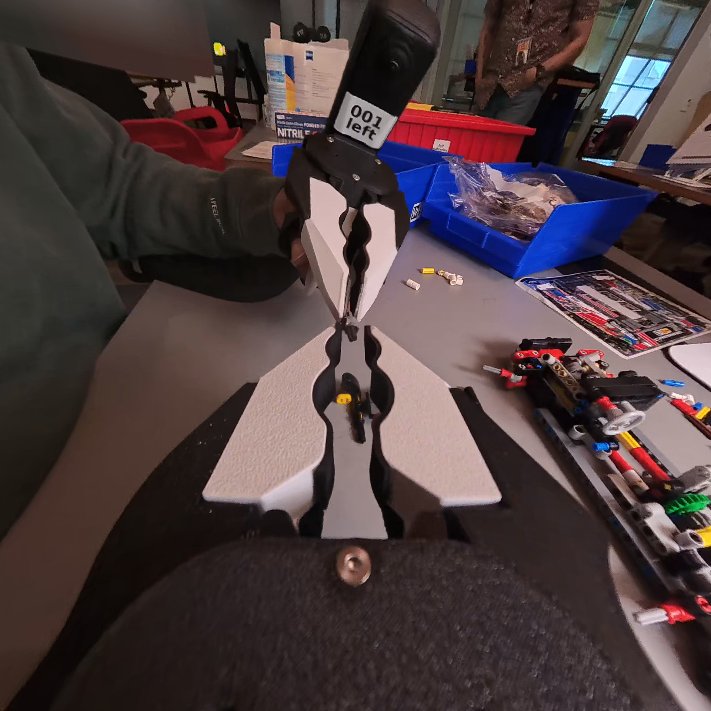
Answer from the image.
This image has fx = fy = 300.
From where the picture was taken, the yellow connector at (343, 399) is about 23.2 centimeters away.
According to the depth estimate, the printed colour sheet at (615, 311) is 38.3 centimeters from the camera.
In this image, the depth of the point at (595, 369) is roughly 23.9 centimeters.
